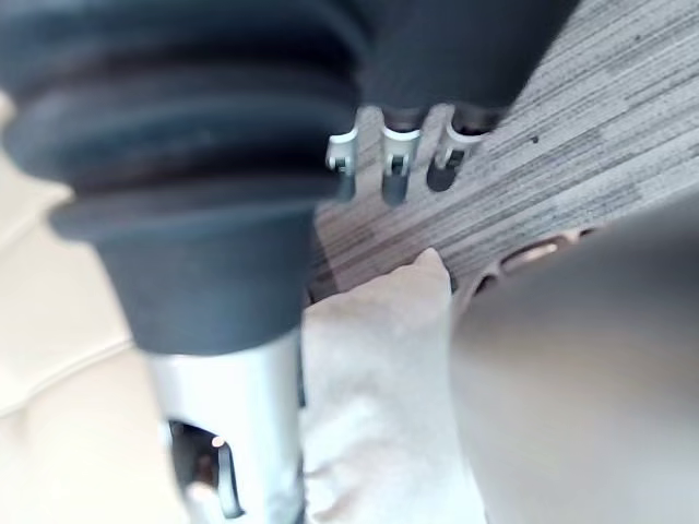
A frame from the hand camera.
Q: What is the depth value of the surface at (332, 469)?
A: Around 30.2 centimetres
Q: How far is the surface at (526, 396) away from the surface at (332, 469)?
A: Around 28.5 centimetres
Q: Between the surface at (623, 38) and the surface at (418, 64), which is at greater depth?
A: The surface at (623, 38)
Q: Camera distance of the surface at (248, 425)?
A: Around 7.2 centimetres
Q: In terms of distance from the camera, does the surface at (526, 396) exceed the surface at (172, 497)? (Y/N)
A: N
Q: Camera-to-surface at (176, 436) range?
A: Around 7.1 centimetres
